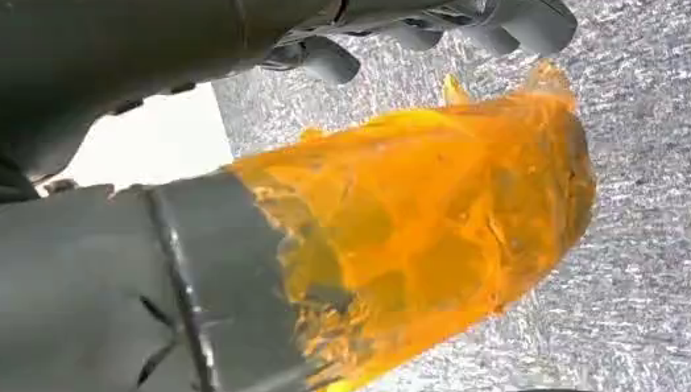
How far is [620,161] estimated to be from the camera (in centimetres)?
50.2

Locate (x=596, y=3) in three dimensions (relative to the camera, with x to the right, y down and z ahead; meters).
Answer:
(0.226, -0.174, 0.487)

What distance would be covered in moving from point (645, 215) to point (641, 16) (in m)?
0.177

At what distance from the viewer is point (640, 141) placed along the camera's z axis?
0.482m

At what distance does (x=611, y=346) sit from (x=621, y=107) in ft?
0.808

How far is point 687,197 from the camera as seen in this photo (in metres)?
0.460

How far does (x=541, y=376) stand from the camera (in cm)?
63.8

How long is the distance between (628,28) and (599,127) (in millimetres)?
93

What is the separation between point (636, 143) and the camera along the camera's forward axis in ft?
1.594

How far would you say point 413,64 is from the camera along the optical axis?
66.6cm

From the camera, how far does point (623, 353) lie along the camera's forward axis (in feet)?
1.807

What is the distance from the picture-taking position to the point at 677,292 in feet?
1.604

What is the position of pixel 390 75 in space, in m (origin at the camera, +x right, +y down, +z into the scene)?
(0.057, -0.147, 0.698)

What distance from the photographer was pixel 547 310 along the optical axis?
1.997 feet

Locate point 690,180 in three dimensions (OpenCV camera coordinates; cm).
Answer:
(29.4, -1.3, 45.4)

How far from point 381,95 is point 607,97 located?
293 mm
